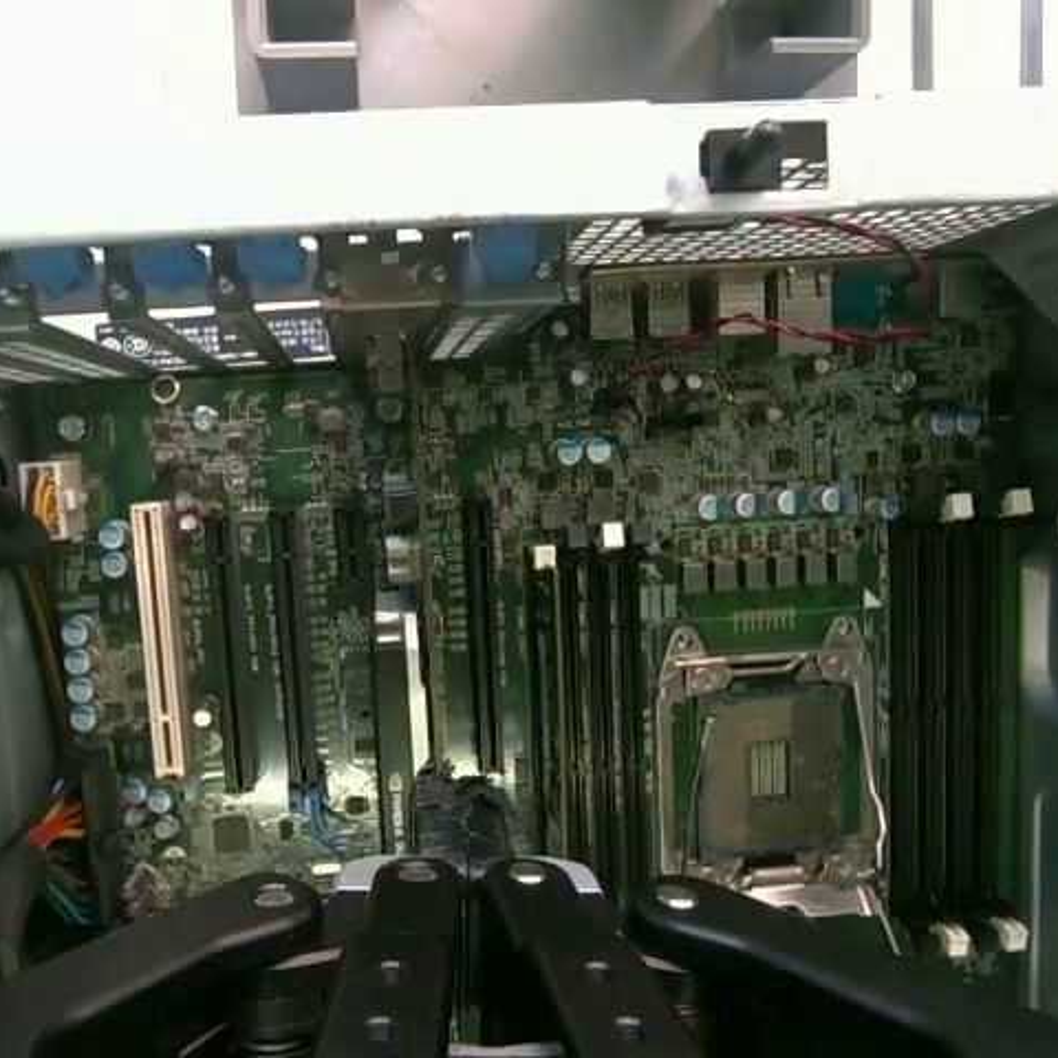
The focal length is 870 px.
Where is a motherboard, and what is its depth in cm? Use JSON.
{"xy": [668, 596], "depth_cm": 28.9}
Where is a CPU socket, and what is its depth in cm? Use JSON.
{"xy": [772, 810], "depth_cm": 29.6}
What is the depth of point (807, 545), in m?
0.289
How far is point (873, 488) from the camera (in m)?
0.290
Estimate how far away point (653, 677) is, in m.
0.291
